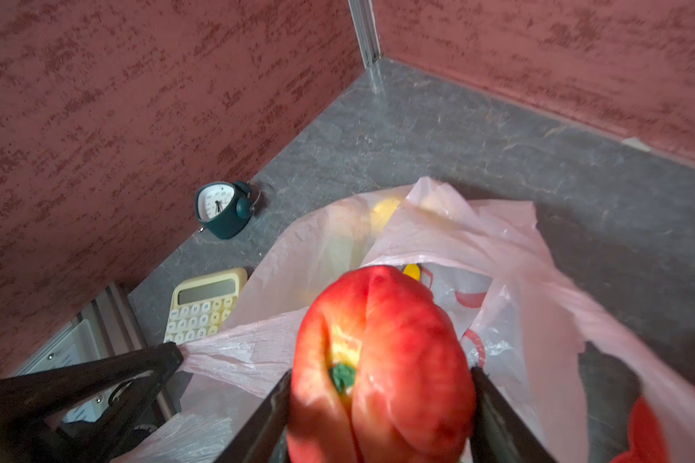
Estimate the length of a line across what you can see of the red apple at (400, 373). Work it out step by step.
True size ~ 5.1 cm
Edge pixels: (292, 373), (469, 373)
Size in pixels = 469 - 292 = 177 px
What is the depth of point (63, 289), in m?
0.466
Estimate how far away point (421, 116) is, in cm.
53.0
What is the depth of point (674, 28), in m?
0.315
